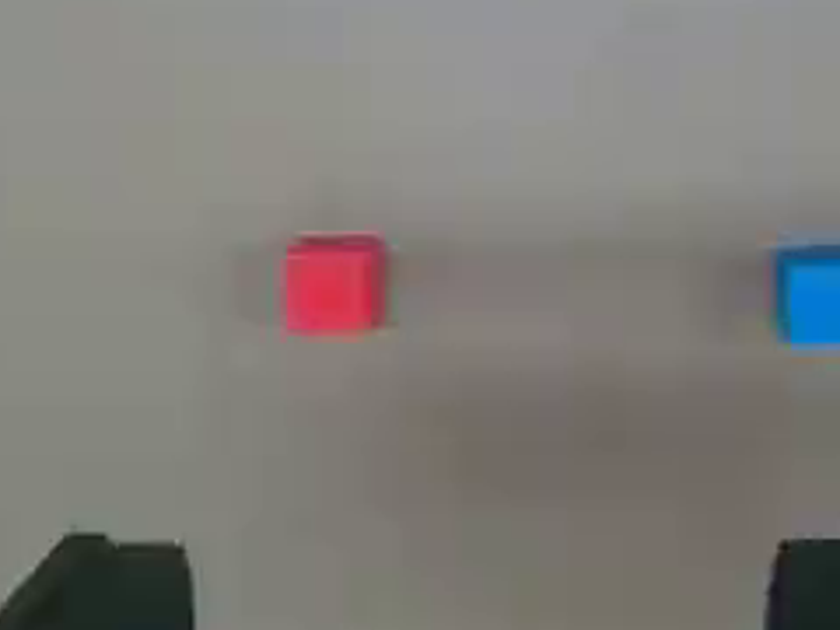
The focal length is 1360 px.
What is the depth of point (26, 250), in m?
0.60
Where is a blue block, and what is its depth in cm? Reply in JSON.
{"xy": [827, 285], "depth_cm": 56.2}
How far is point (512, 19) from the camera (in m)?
0.59
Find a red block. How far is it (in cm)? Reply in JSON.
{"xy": [337, 274], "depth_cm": 56.7}
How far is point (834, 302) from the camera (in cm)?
56.2
